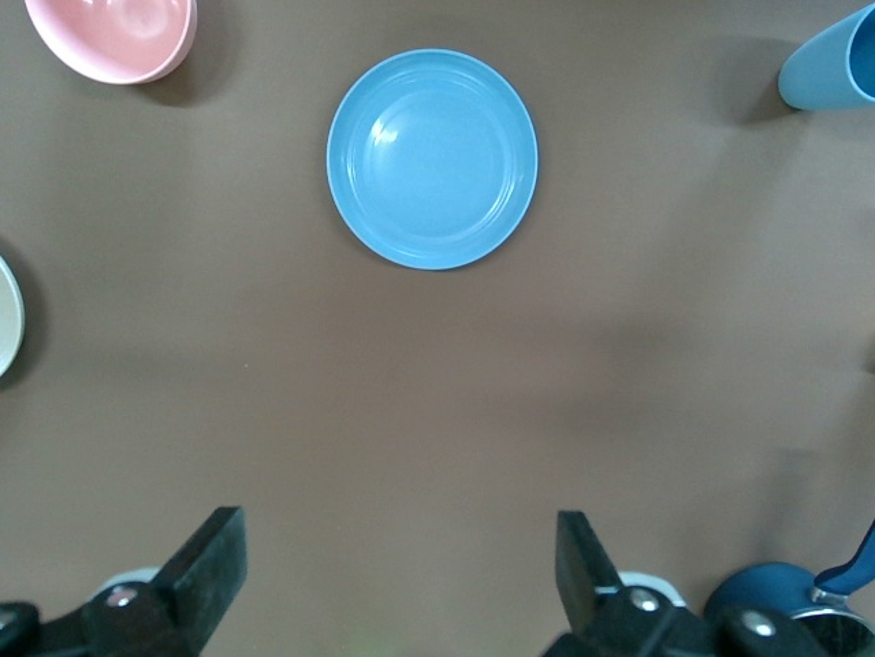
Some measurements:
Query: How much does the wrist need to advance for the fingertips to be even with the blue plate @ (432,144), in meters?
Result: About 0.374 m
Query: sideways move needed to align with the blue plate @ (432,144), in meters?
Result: 0.006 m to the right
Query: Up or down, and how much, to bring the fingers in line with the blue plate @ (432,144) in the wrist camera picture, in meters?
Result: 0.198 m up
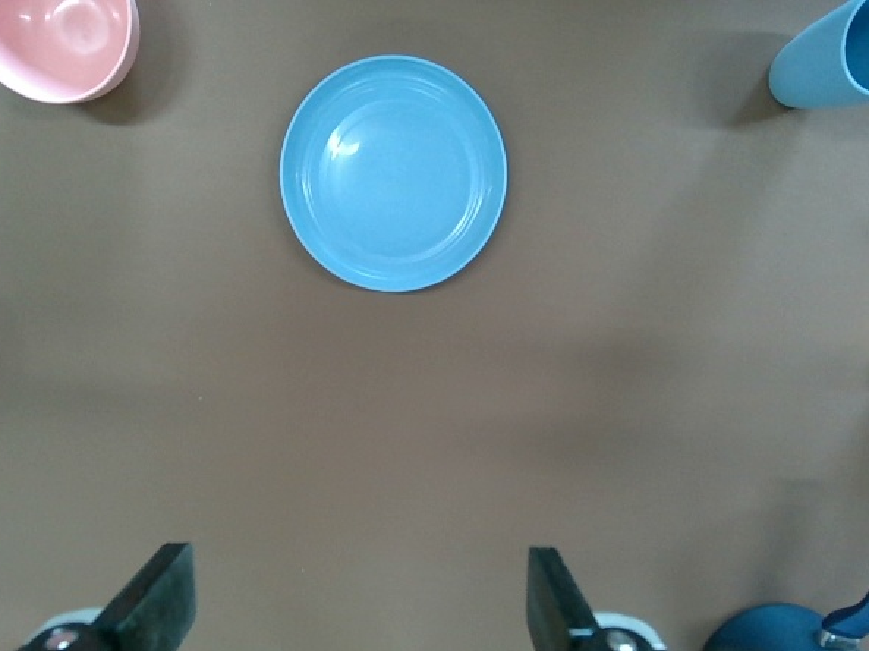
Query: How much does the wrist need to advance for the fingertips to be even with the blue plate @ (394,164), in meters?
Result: About 0.373 m
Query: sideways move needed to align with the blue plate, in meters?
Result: 0.006 m to the right
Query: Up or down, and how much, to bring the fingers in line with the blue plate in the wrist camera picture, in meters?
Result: 0.189 m up
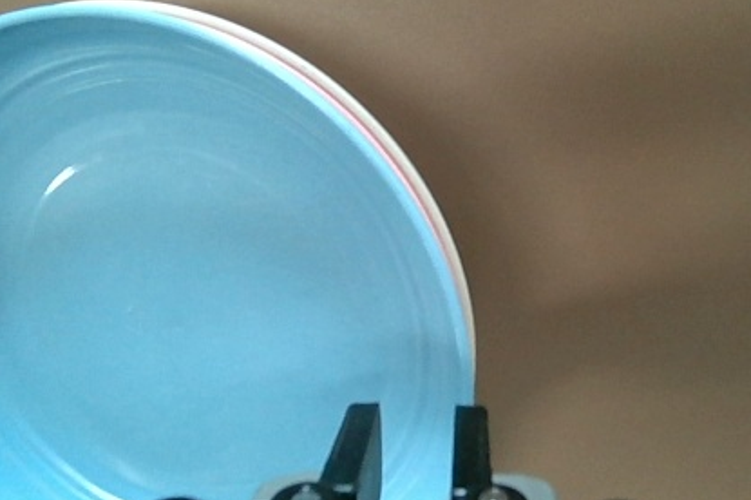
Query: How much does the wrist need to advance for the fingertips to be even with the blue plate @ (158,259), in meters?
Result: About 0.028 m
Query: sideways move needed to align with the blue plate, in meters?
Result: 0.071 m to the left
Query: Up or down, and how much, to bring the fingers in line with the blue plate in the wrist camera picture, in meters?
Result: 0.040 m up
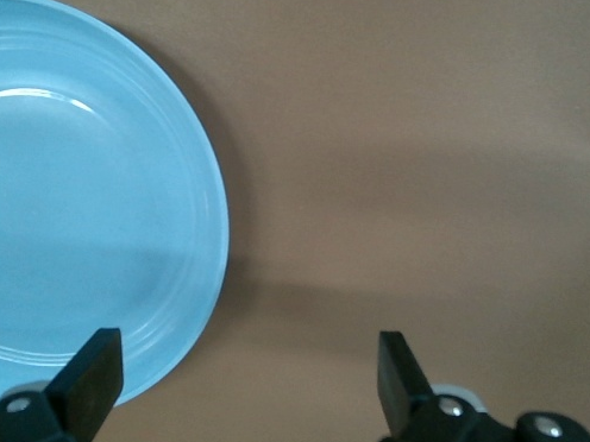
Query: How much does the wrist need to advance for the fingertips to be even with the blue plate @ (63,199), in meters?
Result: About 0.064 m
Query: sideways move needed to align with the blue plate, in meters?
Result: 0.096 m to the left
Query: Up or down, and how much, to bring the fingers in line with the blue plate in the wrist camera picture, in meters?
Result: 0.042 m up
